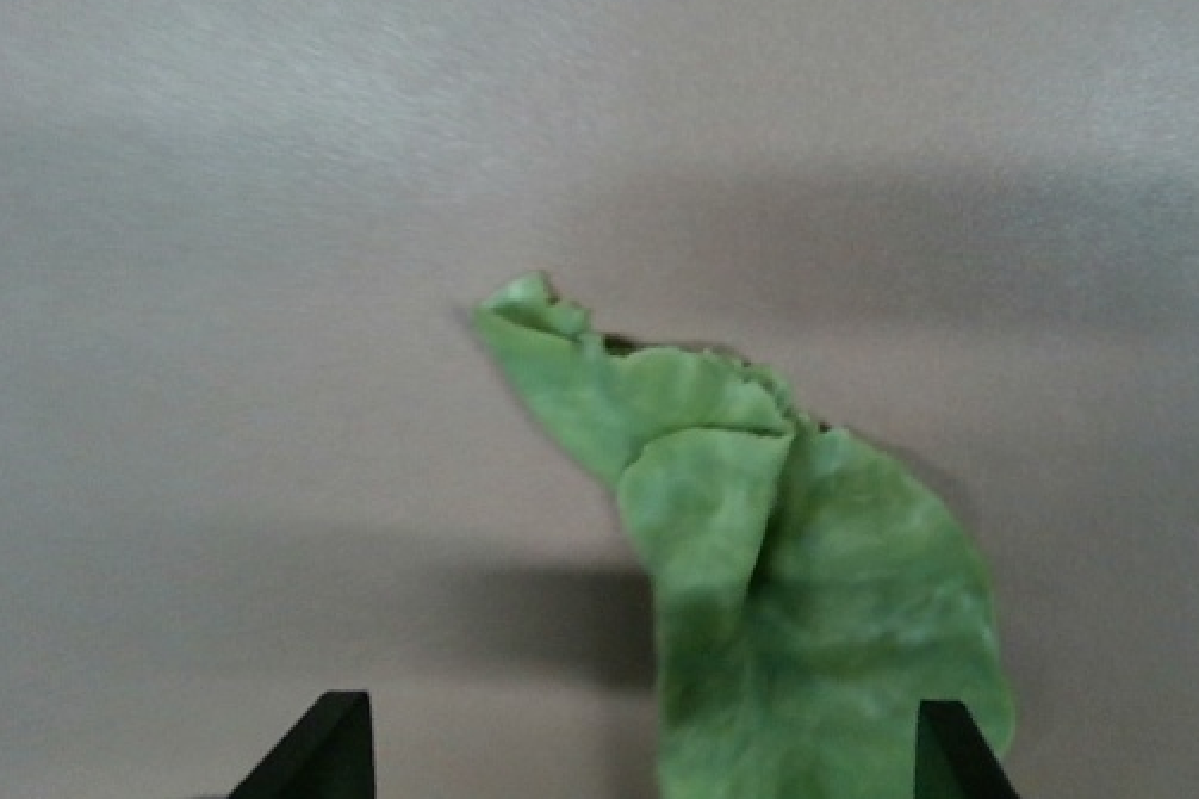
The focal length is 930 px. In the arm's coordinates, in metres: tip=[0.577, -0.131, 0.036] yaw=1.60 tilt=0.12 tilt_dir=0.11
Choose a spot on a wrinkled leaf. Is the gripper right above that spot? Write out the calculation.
Wrinkled leaf: at (783, 611)
Going straight down, the gripper lands at: (652, 669)
Offset right in the picture ≈ 0.027 m
Offset up in the picture ≈ 0.009 m
Picture right, in the arm's axes = (cos(yaw), sin(yaw)) = (cos(1.60), sin(1.60)) = (-0.029, 1.000)
Picture up, in the arm's axes = (-sin(yaw), cos(yaw)) = (-1.000, -0.029)
Move = offset right × picture right + offset up × picture up = 0.027 × (-0.029, 1.000) + 0.009 × (-1.000, -0.029) = (-0.010, 0.027) m
Target = tip + move = (0.577, -0.131) + (-0.010, 0.027) = (0.567, -0.104) m
Length of the move = √((-0.010)² + 0.027²) = 0.029 m
Lined up (within 0.02 m)? 0.029 ≥ 0.02, so no
